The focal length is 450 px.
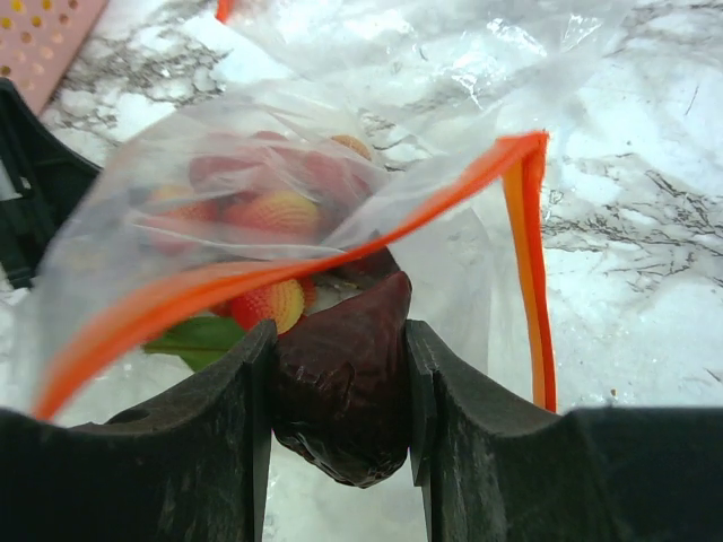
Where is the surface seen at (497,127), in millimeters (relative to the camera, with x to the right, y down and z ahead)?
(83, -91, 275)

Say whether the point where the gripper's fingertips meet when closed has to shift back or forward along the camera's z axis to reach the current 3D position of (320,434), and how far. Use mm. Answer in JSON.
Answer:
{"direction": "back", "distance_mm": 39}

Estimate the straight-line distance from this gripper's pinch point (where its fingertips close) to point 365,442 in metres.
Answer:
0.045

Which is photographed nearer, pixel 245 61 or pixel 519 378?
pixel 519 378

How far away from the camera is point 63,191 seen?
230 millimetres

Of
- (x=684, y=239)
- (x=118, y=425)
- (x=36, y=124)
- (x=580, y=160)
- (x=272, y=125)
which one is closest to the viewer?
(x=118, y=425)

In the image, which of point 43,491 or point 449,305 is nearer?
point 43,491

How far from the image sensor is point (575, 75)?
0.269m

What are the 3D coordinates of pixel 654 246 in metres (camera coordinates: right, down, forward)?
(0.160, -0.014, 0.241)

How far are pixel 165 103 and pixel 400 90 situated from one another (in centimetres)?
18.3

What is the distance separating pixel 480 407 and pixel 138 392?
0.940ft

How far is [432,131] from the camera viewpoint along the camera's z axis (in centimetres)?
28.4

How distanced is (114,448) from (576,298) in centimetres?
24.6

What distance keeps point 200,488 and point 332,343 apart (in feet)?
0.178

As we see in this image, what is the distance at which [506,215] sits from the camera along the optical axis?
0.859 feet

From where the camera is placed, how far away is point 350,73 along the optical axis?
0.306m

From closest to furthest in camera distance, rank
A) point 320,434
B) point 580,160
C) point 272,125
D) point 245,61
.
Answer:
point 320,434 → point 580,160 → point 272,125 → point 245,61

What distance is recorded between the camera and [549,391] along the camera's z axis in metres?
0.240

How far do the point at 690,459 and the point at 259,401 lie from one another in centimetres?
9.5

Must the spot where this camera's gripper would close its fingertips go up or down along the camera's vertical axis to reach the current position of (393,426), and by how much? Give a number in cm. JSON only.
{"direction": "down", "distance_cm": 2.1}

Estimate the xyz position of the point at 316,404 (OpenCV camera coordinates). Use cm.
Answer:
(-1.1, 3.2, 10.9)

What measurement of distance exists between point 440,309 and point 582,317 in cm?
7.8

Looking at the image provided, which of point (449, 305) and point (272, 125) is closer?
point (449, 305)

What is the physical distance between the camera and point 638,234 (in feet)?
0.802

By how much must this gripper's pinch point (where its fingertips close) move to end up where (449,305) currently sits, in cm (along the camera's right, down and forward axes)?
(5.7, 0.1, 11.2)

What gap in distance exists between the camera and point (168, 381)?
29.5 centimetres

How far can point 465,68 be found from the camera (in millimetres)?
287
